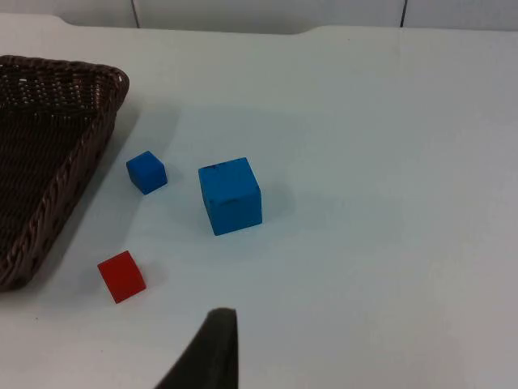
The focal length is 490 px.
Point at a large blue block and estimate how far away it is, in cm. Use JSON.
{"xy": [230, 195], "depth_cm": 45.4}
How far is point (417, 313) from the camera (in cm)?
42.5
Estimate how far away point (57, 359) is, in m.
0.412
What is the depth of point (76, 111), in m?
0.591
